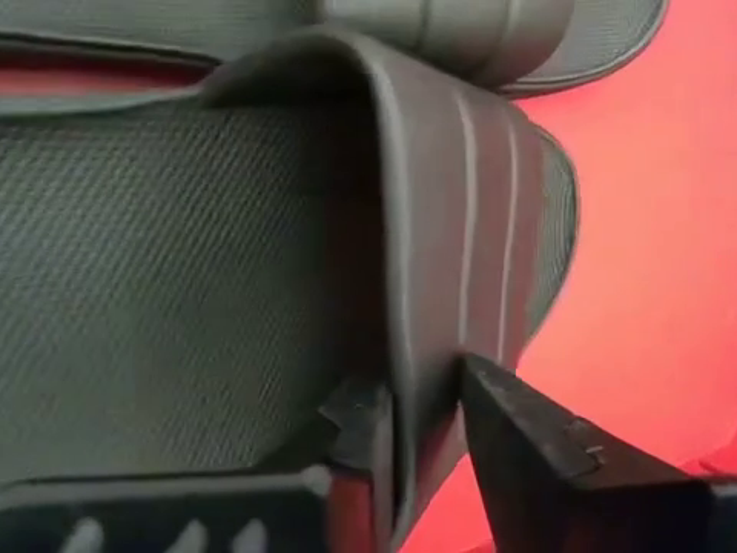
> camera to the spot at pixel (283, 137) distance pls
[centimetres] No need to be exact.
12 cm
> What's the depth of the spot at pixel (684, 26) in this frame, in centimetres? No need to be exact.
22 cm
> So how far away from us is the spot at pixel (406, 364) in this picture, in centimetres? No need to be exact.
9 cm
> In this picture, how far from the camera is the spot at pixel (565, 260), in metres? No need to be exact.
0.19 m
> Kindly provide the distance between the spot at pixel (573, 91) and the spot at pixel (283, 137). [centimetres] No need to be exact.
14 cm
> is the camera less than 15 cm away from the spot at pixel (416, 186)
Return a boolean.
true
